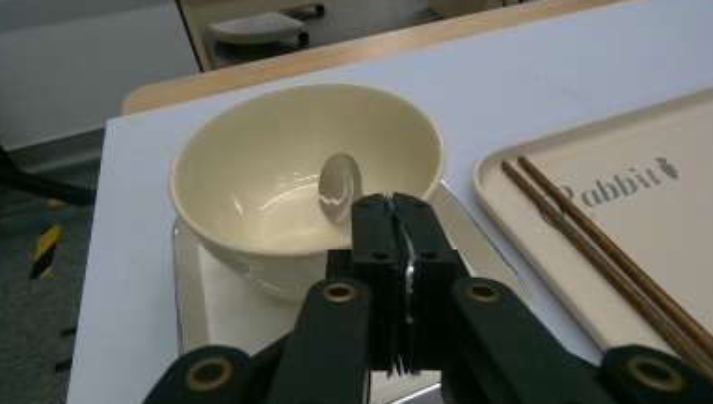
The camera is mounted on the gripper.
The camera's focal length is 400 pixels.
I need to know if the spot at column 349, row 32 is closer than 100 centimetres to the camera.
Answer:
no
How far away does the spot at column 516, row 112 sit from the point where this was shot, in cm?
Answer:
Around 30.8 centimetres.
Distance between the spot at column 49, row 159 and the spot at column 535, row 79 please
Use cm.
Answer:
Roughly 145.4 centimetres.
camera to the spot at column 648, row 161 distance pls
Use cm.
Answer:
I'd estimate 25.9 centimetres.
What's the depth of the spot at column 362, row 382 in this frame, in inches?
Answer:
The camera is 2.1 inches from the spot at column 362, row 382.
